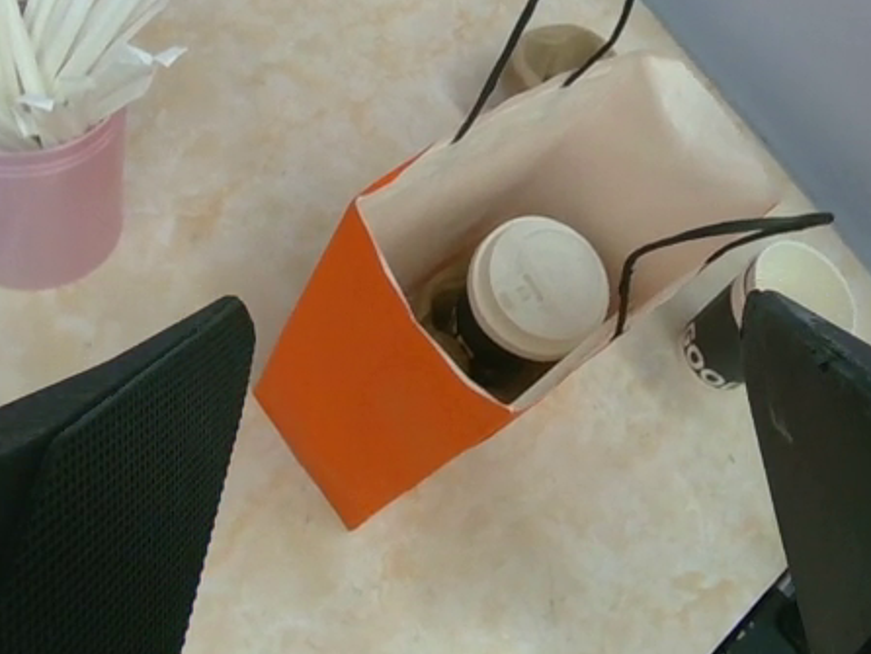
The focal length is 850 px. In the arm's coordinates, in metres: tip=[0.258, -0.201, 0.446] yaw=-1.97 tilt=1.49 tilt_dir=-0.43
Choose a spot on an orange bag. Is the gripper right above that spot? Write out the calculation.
Orange bag: at (612, 153)
Where the gripper would land: (232, 646)
Gap right in the picture ~ 0.158 m
Gap up in the picture ~ 0.252 m
Picture right, in the arm's axes = (cos(yaw), sin(yaw)) = (cos(-1.97), sin(-1.97)) = (-0.389, -0.921)
Picture up, in the arm's axes = (-sin(yaw), cos(yaw)) = (0.921, -0.389)
Move = gap right * picture right + gap up * picture up = 0.158 * (-0.389, -0.921) + 0.252 * (0.921, -0.389) = (0.171, -0.244) m
New position = tip + move = (0.258, -0.201) + (0.171, -0.244) = (0.429, -0.445) m
Length of the move = sqrt(0.171**2 + (-0.244)**2) = 0.298 m
Lined up (within 0.02 m)? 0.298 >= 0.02, so no
